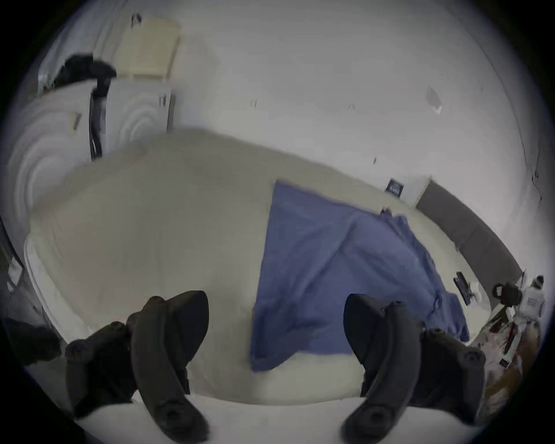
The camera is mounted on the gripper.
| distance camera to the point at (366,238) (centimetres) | 40.5 |
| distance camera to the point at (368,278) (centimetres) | 30.2 |
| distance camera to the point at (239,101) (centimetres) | 89.2 |
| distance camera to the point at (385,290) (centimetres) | 28.8 |
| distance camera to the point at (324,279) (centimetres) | 27.3 |
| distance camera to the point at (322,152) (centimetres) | 106.5 |
